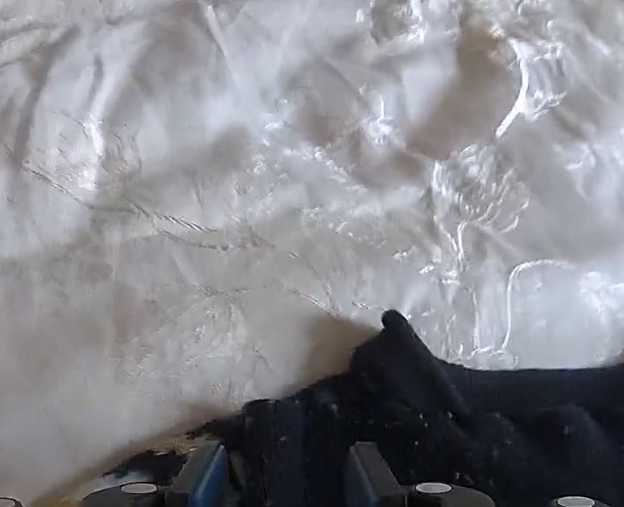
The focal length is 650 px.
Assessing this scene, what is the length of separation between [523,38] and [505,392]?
30.6 cm

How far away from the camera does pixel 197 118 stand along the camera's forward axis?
29.7 cm

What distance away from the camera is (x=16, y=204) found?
23.6 centimetres

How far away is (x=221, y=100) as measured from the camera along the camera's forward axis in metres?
0.31

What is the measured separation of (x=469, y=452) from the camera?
20.5 centimetres

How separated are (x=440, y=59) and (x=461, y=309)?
195mm

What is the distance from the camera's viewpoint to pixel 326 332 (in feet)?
0.76

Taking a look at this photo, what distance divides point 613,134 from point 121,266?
0.31 metres

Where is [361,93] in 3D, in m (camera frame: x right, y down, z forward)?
(0.027, -0.086, 0.344)

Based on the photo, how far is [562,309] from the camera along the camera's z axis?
0.27 metres

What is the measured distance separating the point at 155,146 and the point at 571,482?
0.21m

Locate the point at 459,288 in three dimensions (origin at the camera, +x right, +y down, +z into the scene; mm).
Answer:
(61, 14, 265)

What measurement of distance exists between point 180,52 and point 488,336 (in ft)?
0.69

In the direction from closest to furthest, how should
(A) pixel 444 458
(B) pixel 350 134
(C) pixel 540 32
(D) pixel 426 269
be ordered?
1. (A) pixel 444 458
2. (D) pixel 426 269
3. (B) pixel 350 134
4. (C) pixel 540 32

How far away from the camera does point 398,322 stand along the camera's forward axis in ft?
0.75

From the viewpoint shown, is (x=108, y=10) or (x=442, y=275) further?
(x=108, y=10)

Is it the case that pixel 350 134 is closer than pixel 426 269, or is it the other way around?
pixel 426 269

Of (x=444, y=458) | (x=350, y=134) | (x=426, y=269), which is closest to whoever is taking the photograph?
(x=444, y=458)

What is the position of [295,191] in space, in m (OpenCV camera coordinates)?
(-0.007, -0.026, 0.281)

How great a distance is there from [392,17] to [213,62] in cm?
14.4

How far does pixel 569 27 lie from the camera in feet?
1.59

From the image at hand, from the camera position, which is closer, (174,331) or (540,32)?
(174,331)

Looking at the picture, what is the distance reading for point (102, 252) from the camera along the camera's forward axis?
23.1 centimetres
